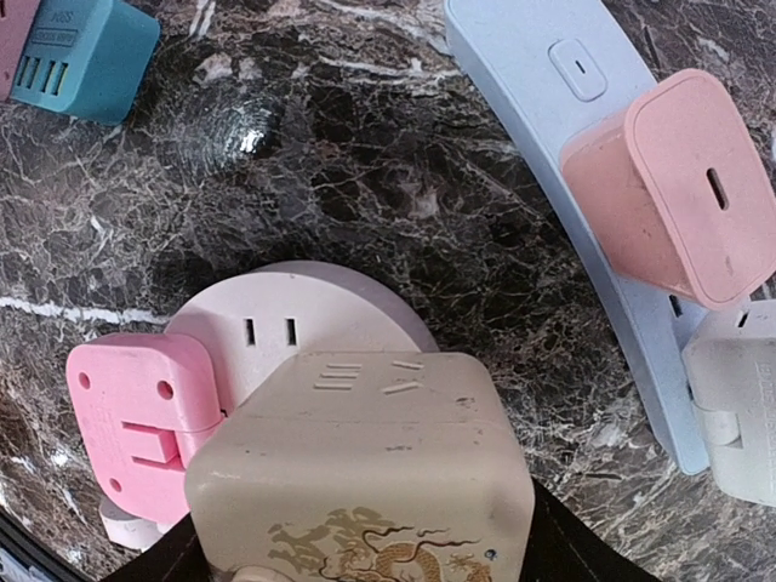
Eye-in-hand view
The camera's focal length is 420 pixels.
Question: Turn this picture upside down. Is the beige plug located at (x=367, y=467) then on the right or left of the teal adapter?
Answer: Left

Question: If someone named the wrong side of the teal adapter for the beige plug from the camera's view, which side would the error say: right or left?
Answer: Left

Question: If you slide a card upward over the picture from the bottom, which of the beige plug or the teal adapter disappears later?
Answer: The teal adapter

